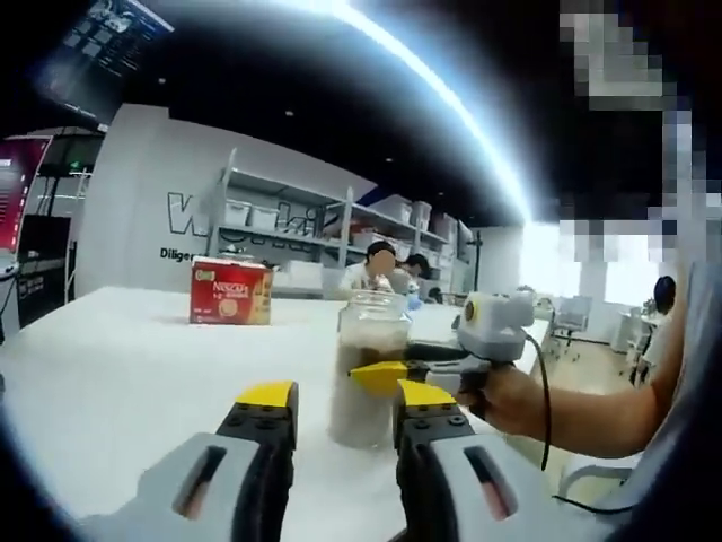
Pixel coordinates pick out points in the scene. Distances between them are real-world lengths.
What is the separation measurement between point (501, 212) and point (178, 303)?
563.4 cm

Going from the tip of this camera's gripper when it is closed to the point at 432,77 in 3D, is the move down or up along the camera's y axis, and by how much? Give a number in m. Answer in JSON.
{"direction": "up", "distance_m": 1.643}

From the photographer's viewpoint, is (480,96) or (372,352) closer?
(372,352)

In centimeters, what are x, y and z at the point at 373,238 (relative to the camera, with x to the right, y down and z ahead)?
(26.9, -47.0, 320.1)

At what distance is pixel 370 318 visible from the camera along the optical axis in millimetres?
211

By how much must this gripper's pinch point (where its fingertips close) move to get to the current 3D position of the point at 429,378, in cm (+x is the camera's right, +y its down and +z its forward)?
(6.7, 4.0, 6.0)

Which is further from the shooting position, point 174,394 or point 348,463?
point 174,394

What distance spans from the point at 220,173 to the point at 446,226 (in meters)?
4.37

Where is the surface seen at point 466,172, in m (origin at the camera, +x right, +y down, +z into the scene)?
(1.764, -1.589, 3.207)

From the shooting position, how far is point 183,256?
7.083ft

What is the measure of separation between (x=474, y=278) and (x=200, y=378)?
2360 millimetres

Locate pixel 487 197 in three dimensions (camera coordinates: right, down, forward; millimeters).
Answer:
(2569, -1469, 3898)

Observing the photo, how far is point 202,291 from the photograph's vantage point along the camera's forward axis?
539 millimetres

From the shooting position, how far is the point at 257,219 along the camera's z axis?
7.289 feet

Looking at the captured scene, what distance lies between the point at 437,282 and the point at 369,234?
2.08m

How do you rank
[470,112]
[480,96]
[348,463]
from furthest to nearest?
1. [470,112]
2. [480,96]
3. [348,463]

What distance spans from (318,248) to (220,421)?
3160 millimetres

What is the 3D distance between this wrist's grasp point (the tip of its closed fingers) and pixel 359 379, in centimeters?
7.9

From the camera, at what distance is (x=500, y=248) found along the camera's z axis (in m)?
4.50

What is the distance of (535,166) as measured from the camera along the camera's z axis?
2476 millimetres

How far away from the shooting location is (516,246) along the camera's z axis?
13.790 ft

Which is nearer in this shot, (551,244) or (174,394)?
(174,394)

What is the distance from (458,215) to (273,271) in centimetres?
522.6

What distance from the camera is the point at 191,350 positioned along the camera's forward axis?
1.209 ft

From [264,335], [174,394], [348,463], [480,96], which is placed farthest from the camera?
[480,96]

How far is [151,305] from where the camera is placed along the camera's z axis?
0.60 m

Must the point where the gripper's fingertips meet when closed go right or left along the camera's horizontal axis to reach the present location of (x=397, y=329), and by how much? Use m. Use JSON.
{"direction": "right", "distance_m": 0.043}
